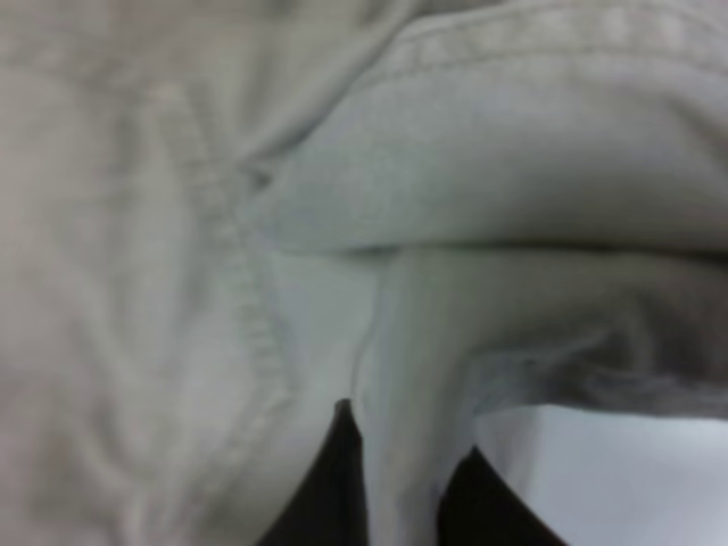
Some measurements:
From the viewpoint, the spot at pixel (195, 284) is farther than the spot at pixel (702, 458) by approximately 7.2cm.
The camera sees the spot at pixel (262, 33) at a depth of 15.9cm.
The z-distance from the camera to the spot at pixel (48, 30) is 14.2cm.
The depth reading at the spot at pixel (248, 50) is 15.8cm.
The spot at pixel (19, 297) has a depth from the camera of 15.6cm.
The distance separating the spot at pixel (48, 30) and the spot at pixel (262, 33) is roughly 4.5cm.
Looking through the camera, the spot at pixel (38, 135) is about 14.8cm away.
